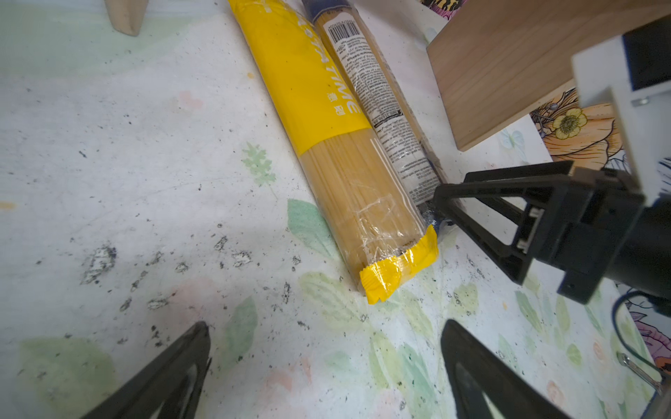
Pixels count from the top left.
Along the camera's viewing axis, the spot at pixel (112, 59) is 6.3 inches out.
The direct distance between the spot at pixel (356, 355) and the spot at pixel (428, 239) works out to 4.0 inches.
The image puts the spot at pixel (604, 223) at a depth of 4.9 inches.
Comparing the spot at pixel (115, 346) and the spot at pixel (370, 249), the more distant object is the spot at pixel (370, 249).
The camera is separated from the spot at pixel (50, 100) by 5.4 inches.
